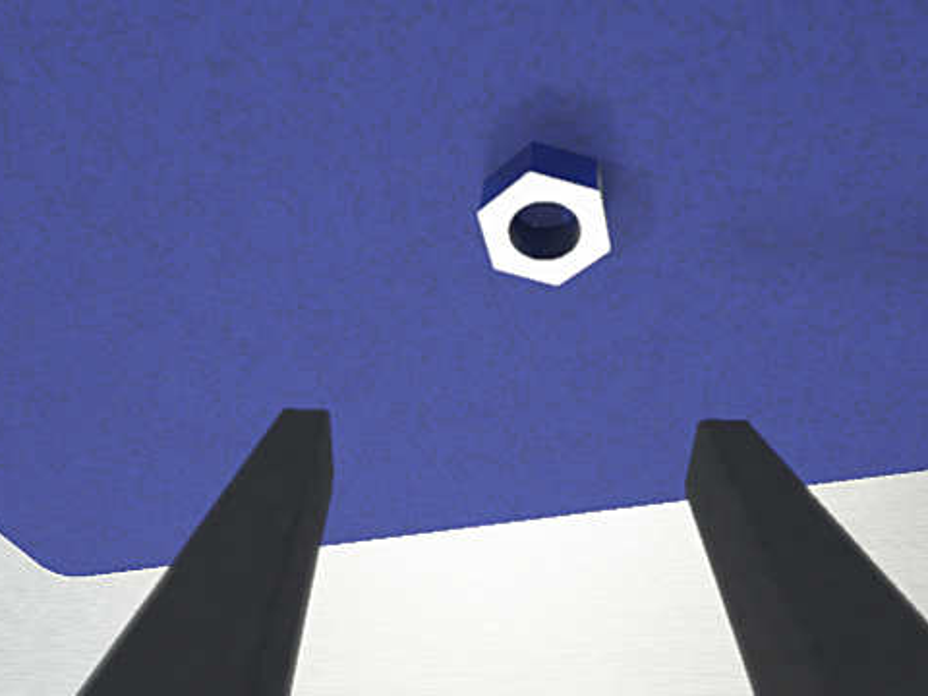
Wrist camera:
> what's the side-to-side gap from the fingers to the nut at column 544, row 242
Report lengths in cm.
1.2 centimetres to the right.
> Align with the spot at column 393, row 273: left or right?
Left.
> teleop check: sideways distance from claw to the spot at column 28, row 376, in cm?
14.0 centimetres to the left.
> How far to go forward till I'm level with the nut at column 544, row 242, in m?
0.078 metres.
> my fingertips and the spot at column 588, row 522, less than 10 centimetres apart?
No.
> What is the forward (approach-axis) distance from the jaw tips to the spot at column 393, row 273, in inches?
3.6 inches.
